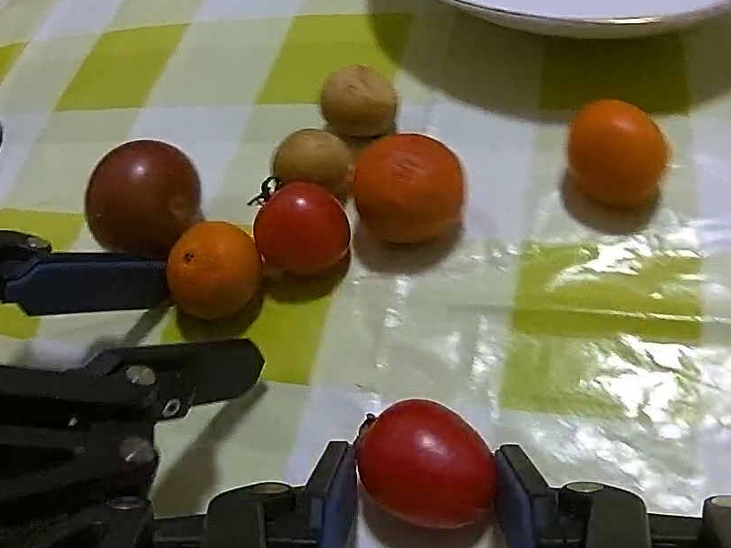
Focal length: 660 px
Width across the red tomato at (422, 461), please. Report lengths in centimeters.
Something like 3.1 centimeters.
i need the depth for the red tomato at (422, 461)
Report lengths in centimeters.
Roughly 13.4 centimeters from the viewpoint.
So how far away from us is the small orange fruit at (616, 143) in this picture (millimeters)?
187 millimeters, roughly.
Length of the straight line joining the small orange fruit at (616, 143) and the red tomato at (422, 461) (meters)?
Estimated: 0.111 meters.
